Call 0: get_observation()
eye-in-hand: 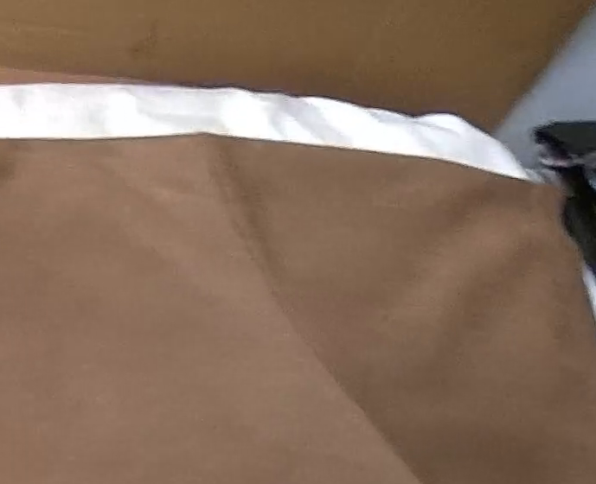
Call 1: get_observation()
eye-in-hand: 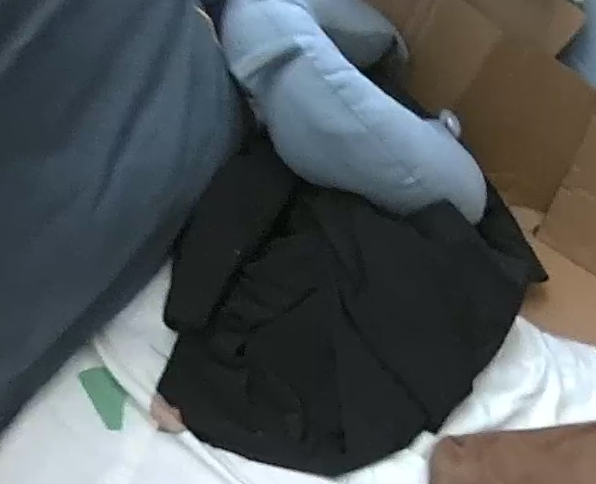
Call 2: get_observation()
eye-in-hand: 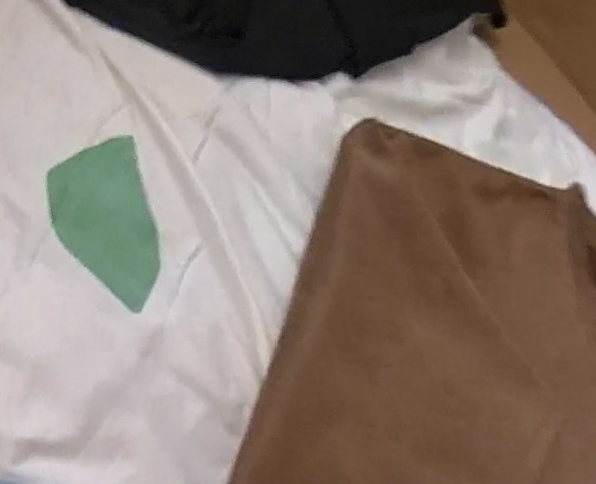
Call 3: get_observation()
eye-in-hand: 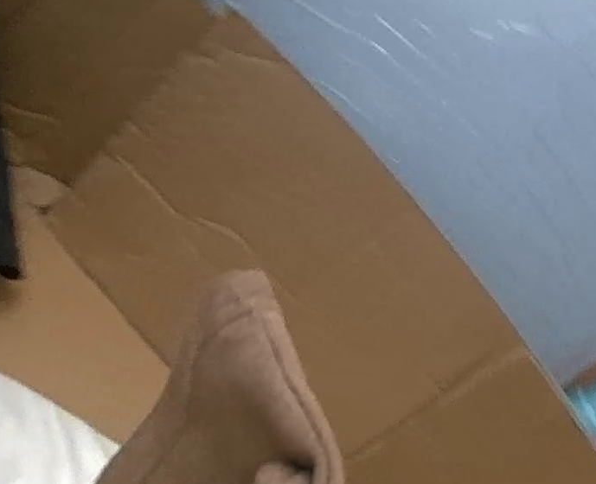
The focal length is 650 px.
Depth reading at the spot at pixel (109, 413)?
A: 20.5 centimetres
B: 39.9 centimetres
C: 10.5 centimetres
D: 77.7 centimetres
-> B
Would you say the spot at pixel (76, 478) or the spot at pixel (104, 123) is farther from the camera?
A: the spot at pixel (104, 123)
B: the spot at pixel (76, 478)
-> A
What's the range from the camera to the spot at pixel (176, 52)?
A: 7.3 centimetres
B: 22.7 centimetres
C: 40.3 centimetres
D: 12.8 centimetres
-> C
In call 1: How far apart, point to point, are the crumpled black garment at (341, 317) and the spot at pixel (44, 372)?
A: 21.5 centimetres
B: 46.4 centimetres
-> A
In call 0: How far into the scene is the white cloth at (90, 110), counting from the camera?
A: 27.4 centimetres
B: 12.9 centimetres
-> A
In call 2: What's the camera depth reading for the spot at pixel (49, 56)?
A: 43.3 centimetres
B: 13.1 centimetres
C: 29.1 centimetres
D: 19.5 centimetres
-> C
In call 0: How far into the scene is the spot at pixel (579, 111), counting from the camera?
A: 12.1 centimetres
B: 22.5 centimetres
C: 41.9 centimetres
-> C
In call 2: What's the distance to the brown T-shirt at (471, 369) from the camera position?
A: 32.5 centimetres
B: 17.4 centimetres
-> A
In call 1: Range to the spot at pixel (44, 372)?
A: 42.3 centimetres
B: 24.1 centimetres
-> A
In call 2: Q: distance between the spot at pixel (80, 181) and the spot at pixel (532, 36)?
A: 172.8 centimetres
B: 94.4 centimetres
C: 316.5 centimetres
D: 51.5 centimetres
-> D
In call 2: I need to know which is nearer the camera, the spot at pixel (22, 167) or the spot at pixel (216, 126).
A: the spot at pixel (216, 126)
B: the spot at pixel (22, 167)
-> B
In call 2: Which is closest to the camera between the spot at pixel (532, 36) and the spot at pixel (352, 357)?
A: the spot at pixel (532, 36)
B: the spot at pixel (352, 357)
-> B
